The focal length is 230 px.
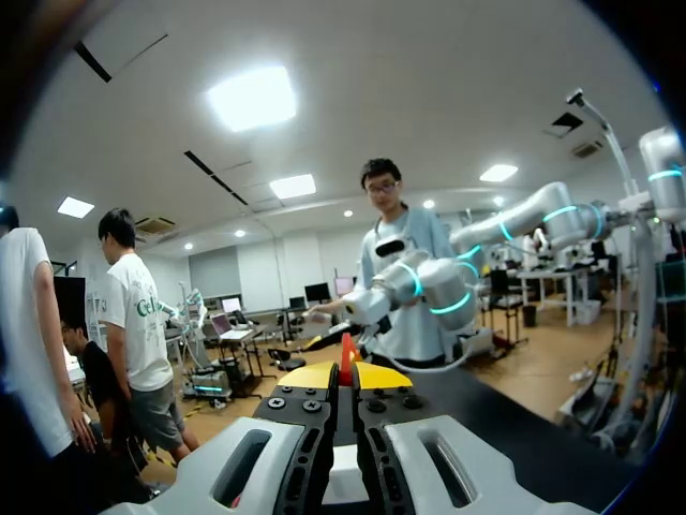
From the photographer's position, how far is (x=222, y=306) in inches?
187.33

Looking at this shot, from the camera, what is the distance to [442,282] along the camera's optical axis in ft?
1.510

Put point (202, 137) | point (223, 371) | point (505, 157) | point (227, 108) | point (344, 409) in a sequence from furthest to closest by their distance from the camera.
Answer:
point (505, 157) → point (223, 371) → point (202, 137) → point (227, 108) → point (344, 409)

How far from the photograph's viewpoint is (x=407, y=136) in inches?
88.08

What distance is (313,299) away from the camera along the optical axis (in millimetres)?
4644

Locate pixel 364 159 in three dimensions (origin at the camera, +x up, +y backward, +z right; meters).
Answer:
(1.339, -2.665, 0.214)

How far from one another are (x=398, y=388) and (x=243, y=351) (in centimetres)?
468.4

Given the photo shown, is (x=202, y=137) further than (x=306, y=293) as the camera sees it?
No

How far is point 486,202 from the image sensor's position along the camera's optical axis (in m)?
4.611

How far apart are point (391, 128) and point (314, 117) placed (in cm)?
83.6

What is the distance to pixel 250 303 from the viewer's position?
4779 millimetres

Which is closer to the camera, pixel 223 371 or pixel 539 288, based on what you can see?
pixel 223 371

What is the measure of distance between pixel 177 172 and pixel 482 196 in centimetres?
550.7

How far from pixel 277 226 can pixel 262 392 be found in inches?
125.72

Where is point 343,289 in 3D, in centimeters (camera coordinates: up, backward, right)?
(-49.1, -457.1, -9.3)

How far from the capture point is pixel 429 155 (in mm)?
2683

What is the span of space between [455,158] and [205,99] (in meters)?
3.150

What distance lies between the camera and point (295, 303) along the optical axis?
15.188 feet

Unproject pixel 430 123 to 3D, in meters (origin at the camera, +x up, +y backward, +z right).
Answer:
(1.520, -1.995, 0.886)

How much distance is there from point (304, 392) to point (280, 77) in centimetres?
173.7

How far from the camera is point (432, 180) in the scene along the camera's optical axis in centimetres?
358.0

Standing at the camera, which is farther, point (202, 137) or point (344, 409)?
point (202, 137)

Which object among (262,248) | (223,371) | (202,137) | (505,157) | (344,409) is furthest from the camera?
(262,248)
